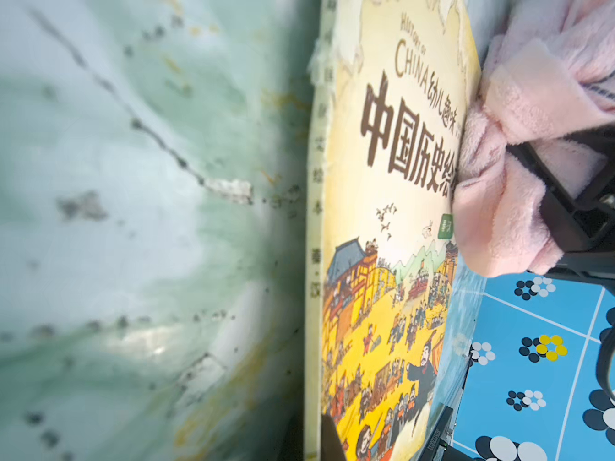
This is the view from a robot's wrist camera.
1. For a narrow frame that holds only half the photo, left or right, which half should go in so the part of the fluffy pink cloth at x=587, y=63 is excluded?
left
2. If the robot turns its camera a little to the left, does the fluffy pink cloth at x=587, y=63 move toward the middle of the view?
no
